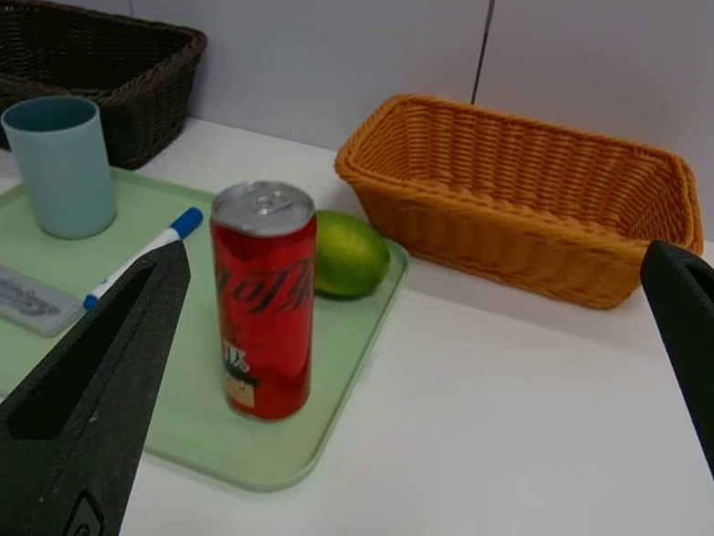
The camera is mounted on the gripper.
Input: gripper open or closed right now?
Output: Open.
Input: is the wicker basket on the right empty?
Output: Yes, it looks empty.
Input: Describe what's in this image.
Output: A gripper's two dark fingers frame a white table with a green tray holding a red can, a green fruit, a marker, a light blue cup and a small clear-and-grey item, with an orange-brown wicker basket and a dark woven basket behind.
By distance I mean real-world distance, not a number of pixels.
Input: Give me the direct distance from the spot at pixel column 710, row 89 to the spot at pixel column 303, row 2. Round it.
Output: approx. 39 centimetres
Input: Is the spot at pixel column 623, row 498 at a shallower depth than the can at column 261, row 299? Return a boolean.
Output: false
Input: Let me know the depth of the spot at pixel column 303, row 2. Round it.
Output: approx. 59 centimetres
